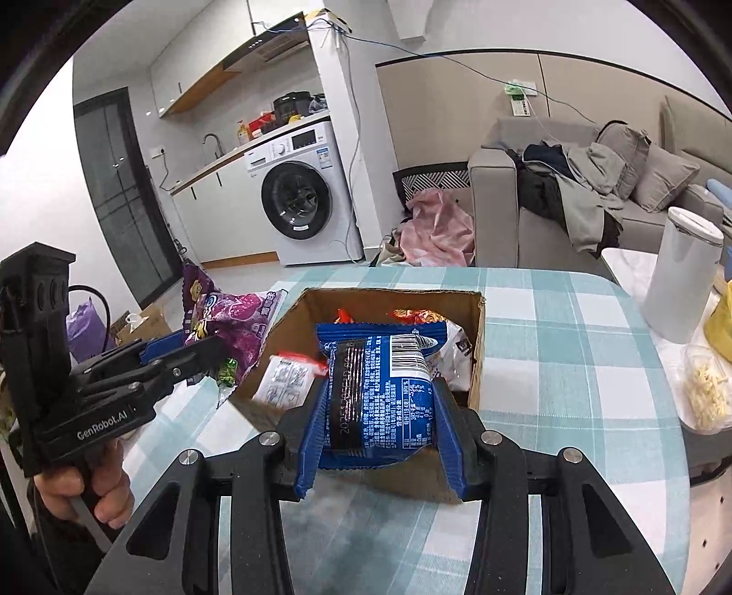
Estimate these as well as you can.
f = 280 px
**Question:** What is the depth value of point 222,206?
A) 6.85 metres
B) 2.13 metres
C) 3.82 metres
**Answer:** B) 2.13 metres

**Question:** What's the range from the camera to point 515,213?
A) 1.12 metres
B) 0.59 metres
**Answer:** A) 1.12 metres

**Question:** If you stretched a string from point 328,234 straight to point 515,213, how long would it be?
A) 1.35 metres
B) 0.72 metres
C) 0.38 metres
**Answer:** A) 1.35 metres

